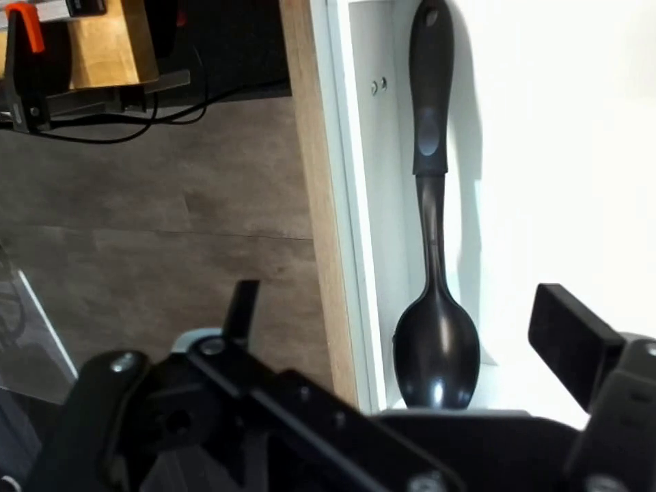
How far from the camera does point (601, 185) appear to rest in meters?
0.35

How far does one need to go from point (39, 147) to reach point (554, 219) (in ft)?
5.53

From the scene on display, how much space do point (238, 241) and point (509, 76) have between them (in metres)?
1.16

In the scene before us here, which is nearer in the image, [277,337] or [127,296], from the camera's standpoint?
[277,337]

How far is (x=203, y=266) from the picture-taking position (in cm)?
153.6

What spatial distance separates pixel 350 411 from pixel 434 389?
0.30 metres

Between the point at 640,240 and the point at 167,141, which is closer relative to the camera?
the point at 640,240

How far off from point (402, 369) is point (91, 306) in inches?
69.32

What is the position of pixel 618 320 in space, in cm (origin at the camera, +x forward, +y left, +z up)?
(38.7, -21.6, -5.6)

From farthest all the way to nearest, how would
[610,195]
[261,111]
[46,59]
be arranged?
[261,111]
[46,59]
[610,195]

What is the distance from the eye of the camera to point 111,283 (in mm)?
1753

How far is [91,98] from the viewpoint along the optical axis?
0.50 metres

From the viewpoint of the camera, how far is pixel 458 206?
396 mm

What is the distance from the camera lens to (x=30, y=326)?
208.9 centimetres

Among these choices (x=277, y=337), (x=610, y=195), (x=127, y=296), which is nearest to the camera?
(x=610, y=195)

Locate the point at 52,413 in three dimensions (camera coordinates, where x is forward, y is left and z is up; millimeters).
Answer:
(2345, 1329, -806)

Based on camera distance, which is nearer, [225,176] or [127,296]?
[225,176]

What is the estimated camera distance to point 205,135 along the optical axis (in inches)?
52.42

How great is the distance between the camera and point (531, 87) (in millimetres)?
341

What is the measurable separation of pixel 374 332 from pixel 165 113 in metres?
1.15

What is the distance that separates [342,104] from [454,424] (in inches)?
9.38

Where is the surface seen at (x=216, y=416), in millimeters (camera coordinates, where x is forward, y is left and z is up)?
(114, 26, -39)

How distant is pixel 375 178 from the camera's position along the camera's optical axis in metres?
0.35
